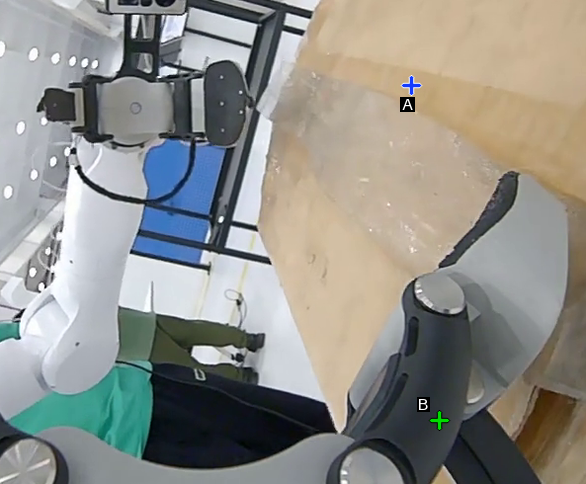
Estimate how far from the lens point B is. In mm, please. 72 mm
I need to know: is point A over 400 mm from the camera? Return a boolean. False
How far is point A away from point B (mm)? 162 mm
